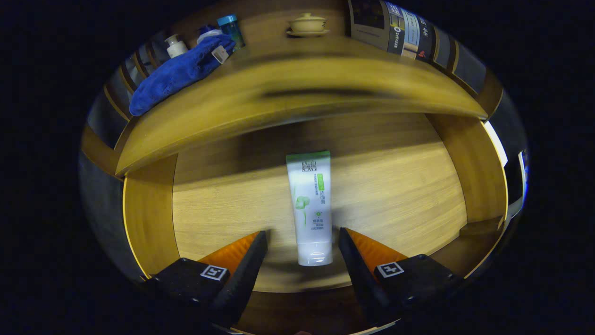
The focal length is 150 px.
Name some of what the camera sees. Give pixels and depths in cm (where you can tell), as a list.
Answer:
- small white pump bottle [175,45]
- wooden drawer [403,195]: 15.5 cm
- blue towel [178,75]
- saucer [307,34]
- blue-capped bottle [231,29]

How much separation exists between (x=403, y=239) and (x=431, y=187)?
94mm

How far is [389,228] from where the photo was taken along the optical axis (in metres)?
0.14

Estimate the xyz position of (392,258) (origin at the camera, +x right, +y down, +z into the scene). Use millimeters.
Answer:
(66, 73, 72)

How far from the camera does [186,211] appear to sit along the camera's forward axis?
0.17 metres

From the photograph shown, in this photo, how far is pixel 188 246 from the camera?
0.14 m

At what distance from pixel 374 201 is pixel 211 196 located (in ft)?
0.68

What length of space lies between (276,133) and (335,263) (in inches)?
8.16

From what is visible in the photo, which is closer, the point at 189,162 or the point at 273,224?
the point at 273,224

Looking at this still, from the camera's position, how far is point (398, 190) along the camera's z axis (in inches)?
6.26

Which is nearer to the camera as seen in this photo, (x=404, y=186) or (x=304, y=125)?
(x=404, y=186)

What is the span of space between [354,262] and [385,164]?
0.14m

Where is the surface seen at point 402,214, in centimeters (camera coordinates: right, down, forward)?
(13.0, 6.6, 14.6)

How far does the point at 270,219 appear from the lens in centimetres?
16.3

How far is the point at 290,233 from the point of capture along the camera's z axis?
15.7 cm

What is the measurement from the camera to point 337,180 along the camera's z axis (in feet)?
0.57

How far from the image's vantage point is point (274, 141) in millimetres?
203

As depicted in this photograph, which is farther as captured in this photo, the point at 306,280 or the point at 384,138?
the point at 384,138
